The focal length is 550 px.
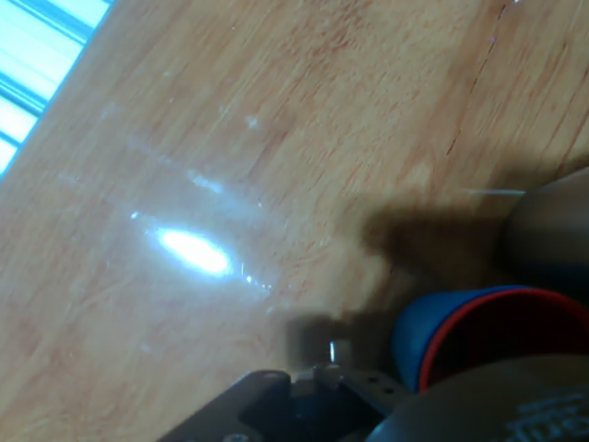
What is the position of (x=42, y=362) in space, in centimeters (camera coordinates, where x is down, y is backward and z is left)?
(7.3, -29.3, 12.9)

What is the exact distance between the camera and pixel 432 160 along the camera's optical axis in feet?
0.988

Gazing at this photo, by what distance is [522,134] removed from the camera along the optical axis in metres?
0.303

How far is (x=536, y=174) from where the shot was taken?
0.303 metres

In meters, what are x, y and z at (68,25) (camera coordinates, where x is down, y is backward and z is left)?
(-0.103, -0.300, 0.119)

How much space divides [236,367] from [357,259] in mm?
86

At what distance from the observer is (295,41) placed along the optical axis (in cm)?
30.2

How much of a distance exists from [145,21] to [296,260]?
0.492 feet

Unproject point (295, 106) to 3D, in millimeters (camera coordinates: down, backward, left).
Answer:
(-62, -300, 0)

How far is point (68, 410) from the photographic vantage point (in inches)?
11.49

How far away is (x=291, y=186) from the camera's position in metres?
0.299

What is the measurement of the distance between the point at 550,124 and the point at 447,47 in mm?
72

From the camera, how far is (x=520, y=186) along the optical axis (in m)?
0.302

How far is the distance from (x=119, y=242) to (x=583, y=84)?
0.268 metres

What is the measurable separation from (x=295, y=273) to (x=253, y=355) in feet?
0.159

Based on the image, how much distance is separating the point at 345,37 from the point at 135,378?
21.3cm

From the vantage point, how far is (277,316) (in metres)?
0.296

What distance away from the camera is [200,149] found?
11.75 inches
